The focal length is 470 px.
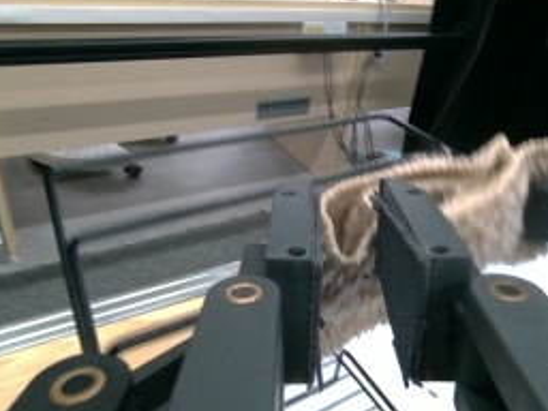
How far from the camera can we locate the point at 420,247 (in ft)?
0.25

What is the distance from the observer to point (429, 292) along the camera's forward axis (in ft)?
0.25

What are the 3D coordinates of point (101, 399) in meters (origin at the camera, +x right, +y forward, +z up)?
(-0.019, 0.054, -0.022)

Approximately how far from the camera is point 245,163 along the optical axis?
2037 mm

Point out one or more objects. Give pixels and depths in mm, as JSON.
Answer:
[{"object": "cloth", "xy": [476, 193], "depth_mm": 150}]

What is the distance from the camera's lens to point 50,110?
127.2cm

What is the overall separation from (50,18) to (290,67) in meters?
0.73

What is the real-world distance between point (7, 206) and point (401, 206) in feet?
4.87

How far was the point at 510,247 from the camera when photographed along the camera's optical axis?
157 millimetres

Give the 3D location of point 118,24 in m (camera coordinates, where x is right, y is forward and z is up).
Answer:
(-0.394, 1.190, 0.461)

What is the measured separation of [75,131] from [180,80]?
0.33 meters

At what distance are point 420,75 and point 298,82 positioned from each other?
413 millimetres

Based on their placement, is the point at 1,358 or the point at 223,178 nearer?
the point at 1,358

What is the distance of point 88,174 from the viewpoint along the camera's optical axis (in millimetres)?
1842

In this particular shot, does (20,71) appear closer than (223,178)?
Yes

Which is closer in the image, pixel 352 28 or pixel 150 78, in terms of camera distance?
pixel 150 78

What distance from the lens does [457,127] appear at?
1.52 meters

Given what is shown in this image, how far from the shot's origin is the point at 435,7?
1366 millimetres
